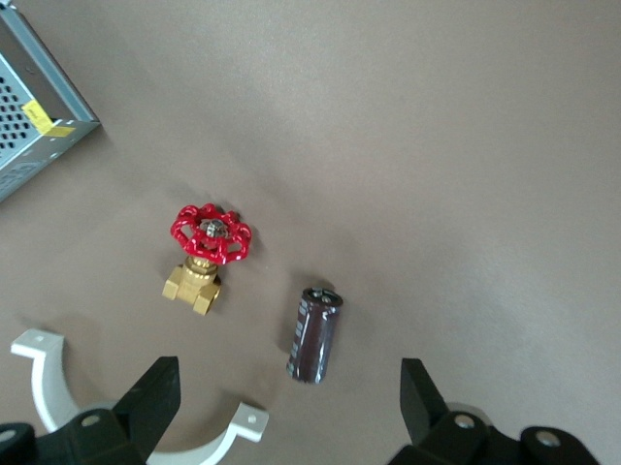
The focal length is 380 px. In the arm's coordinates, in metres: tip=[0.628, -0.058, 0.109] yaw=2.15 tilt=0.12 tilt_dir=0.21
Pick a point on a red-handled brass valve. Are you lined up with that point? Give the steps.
Red-handled brass valve: at (214, 239)
Spot straight below the gripper: (304, 299)
Offset right in the picture ≈ -0.053 m
Offset up in the picture ≈ 0.047 m
Picture right, in the arm's axes = (cos(yaw), sin(yaw)) = (cos(2.15), sin(2.15)) = (-0.547, 0.837)
Picture up, in the arm's axes = (-sin(yaw), cos(yaw)) = (-0.837, -0.547)
Move = offset right × picture right + offset up × picture up = -0.053 × (-0.547, 0.837) + 0.047 × (-0.837, -0.547) = (-0.010, -0.070) m
Goal = tip + move = (0.628, -0.058) + (-0.010, -0.070) = (0.618, -0.128) m
Length of the move = √((-0.010)² + (-0.070)²) = 0.071 m
Lined up (within 0.02 m)? 0.071 ≥ 0.02, so no
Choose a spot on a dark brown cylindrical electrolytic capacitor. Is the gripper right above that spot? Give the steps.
Dark brown cylindrical electrolytic capacitor: at (320, 304)
Spot straight below the gripper: (304, 299)
Offset right in the picture ≈ 0.011 m
Offset up in the picture ≈ -0.003 m
Picture right, in the arm's axes = (cos(yaw), sin(yaw)) = (cos(2.15), sin(2.15)) = (-0.547, 0.837)
Picture up, in the arm's axes = (-sin(yaw), cos(yaw)) = (-0.837, -0.547)
Move = offset right × picture right + offset up × picture up = 0.011 × (-0.547, 0.837) + (-0.003) × (-0.837, -0.547) = (-0.004, 0.011) m
Goal = tip + move = (0.628, -0.058) + (-0.004, 0.011) = (0.624, -0.047) m
Length of the move = √((-0.004)² + 0.011²) = 0.012 m
Lined up (within 0.02 m)? 0.012 < 0.02, so yes
